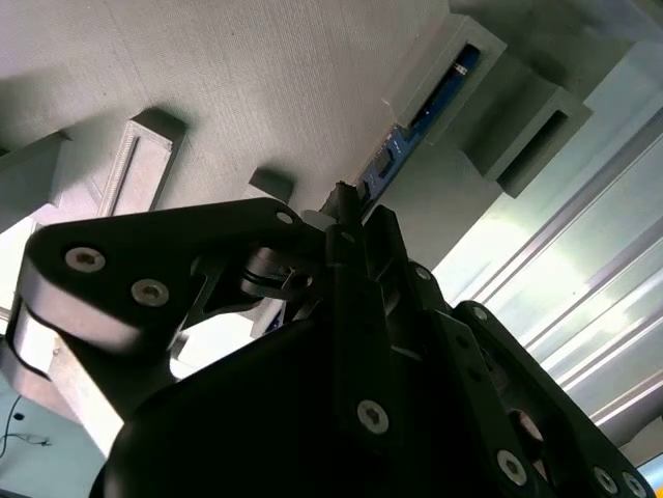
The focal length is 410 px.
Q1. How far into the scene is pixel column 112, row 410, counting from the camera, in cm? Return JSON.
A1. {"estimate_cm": 6.5}

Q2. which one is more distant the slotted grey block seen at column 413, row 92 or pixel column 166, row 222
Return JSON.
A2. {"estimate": "slotted grey block seen at column 413, row 92"}

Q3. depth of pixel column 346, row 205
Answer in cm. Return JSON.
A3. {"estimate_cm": 13.6}

